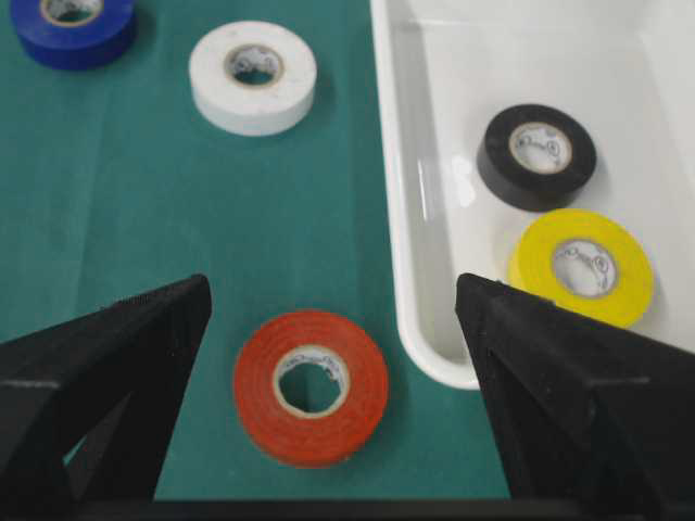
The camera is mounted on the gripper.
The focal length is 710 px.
Would the point at 242,227 be more than 200 mm from the camera in this shot?
[a] No [b] Yes
b
The point at 401,236 — depth?
[a] 1613 mm [b] 346 mm [c] 160 mm [d] 747 mm
b
Measure the point at 294,341 to the case at 418,327, straight line.
[a] 19 mm [b] 61 mm [c] 34 mm
b
Camera-to-case at 418,327 range?
[a] 697 mm [b] 328 mm
b
Can you tell me whether the red roll at 312,386 or the point at 123,154 is closer to the camera?
[a] the point at 123,154 [b] the red roll at 312,386
b
The point at 53,50 or the point at 187,453: which one is nearer the camera?
[a] the point at 53,50 [b] the point at 187,453
b
What's the spatial distance between the point at 123,154 and the red roll at 312,386?
[a] 366 mm [b] 175 mm
b
